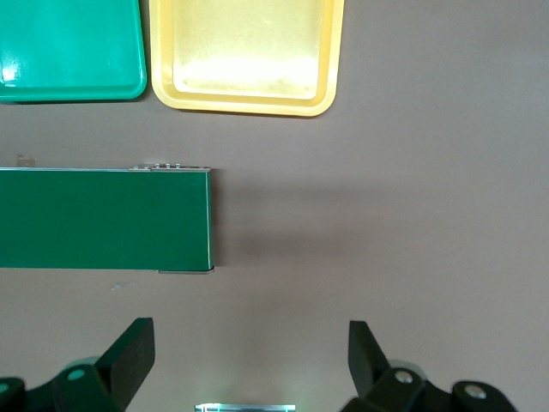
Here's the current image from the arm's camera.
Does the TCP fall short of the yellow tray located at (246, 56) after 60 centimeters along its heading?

no

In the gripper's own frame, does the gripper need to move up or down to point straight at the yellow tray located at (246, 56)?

The gripper should go up.

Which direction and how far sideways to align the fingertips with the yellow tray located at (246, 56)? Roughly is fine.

3 centimeters to the left, roughly.

